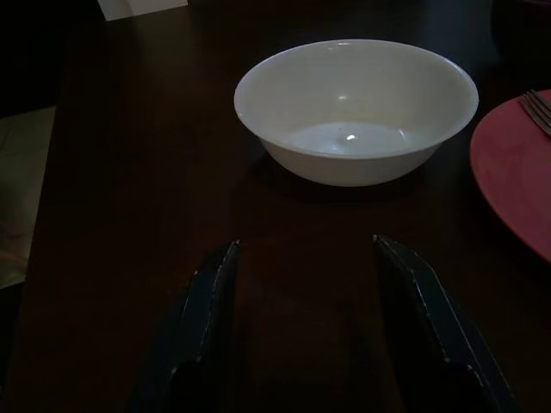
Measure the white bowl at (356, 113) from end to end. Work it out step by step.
Real size ~ 13.9 cm
Endpoints: (236, 113), (475, 113)
Size in the image = 475 - 236 = 239 px
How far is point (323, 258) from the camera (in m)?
0.201
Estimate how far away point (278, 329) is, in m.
0.175
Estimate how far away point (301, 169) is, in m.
0.212
